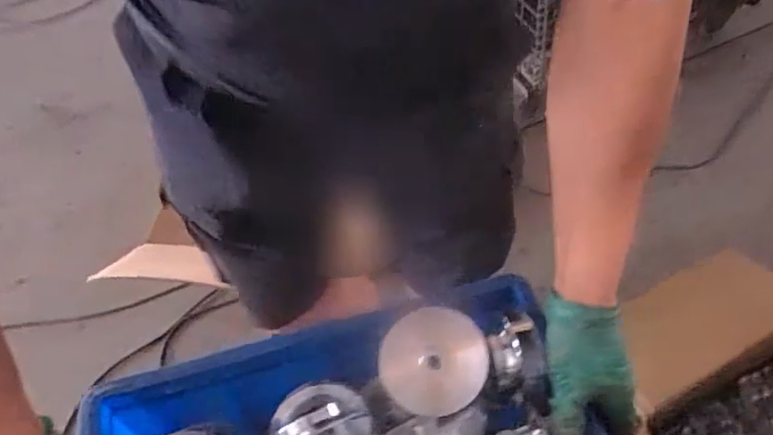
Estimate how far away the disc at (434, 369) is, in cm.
53.3
